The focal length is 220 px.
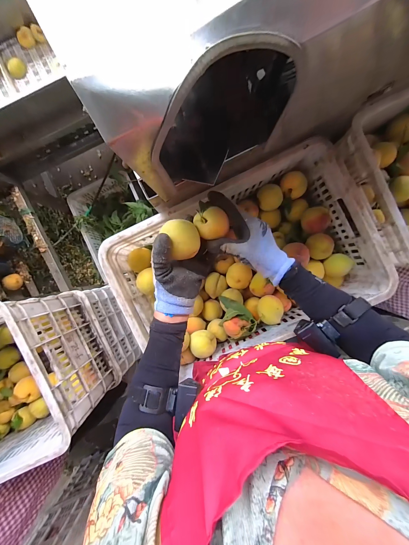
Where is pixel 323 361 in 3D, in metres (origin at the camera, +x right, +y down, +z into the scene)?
(0.151, 0.113, 0.281)

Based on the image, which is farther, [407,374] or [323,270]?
[323,270]

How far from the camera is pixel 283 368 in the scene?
0.27 m

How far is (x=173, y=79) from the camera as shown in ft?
0.56

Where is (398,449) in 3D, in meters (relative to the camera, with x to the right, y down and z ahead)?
(0.143, 0.131, 0.163)

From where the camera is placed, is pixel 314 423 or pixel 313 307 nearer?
pixel 314 423

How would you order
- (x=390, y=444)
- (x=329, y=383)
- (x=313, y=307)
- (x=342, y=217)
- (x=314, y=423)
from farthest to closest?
1. (x=342, y=217)
2. (x=313, y=307)
3. (x=329, y=383)
4. (x=314, y=423)
5. (x=390, y=444)

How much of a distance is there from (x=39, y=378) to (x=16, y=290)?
0.75 metres

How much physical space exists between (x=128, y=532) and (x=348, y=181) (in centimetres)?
58.9

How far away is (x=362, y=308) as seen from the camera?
340 millimetres

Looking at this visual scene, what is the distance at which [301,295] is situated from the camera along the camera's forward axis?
0.37 metres

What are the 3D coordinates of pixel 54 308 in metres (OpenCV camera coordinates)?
(-0.428, 0.102, 0.629)

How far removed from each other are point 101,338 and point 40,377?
0.28 metres

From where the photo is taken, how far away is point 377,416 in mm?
190

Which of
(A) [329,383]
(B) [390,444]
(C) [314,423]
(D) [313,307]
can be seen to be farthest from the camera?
(D) [313,307]

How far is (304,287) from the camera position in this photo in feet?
1.19

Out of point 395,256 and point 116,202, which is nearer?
point 395,256

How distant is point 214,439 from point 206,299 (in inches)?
16.89

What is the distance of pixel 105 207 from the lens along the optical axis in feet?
4.37

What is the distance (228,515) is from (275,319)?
38.4cm

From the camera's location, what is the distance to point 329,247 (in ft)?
1.70

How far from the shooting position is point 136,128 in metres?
0.18

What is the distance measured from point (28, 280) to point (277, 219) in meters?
1.11
